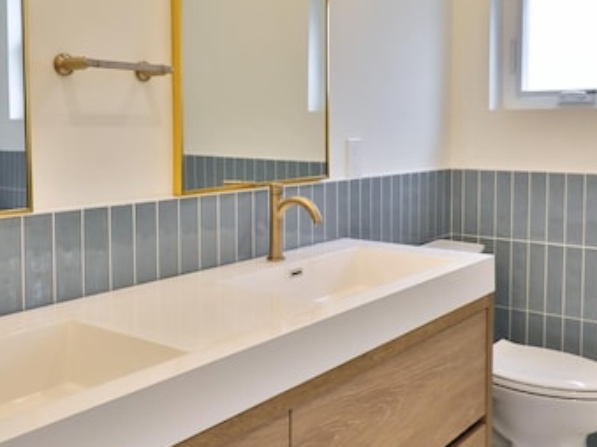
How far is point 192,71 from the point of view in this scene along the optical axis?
5.57 ft

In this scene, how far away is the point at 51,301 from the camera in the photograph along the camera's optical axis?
1.43m

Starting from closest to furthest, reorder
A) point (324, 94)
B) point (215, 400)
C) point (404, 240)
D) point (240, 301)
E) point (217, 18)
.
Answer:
point (215, 400) < point (240, 301) < point (217, 18) < point (324, 94) < point (404, 240)

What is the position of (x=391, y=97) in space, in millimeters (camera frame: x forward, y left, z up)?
(2429, -335, 452)

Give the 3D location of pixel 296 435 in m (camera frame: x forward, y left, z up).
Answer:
(1.28, 0.00, -0.38)

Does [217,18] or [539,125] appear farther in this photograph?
[539,125]

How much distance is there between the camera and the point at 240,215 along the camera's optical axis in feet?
6.07

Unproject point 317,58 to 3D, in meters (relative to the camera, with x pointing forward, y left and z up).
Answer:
(2.12, -0.06, 0.52)

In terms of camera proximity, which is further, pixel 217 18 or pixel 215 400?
pixel 217 18

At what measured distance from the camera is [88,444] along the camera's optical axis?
0.92 m

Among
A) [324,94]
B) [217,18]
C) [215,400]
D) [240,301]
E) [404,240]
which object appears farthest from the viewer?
[404,240]

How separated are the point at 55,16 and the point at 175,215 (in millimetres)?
531

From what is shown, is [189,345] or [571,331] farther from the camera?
[571,331]

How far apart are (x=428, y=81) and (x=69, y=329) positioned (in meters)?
1.78

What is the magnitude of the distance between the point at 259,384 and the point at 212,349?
4.6 inches

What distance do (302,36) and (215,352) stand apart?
1240mm

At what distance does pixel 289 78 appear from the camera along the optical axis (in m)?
2.05

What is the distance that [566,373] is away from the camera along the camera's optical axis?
2263 millimetres

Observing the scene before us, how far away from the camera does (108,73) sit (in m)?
1.50

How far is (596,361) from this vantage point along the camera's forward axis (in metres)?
2.50

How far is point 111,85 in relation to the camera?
1515 millimetres

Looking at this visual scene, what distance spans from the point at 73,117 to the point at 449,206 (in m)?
1.78

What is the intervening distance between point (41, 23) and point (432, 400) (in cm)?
123
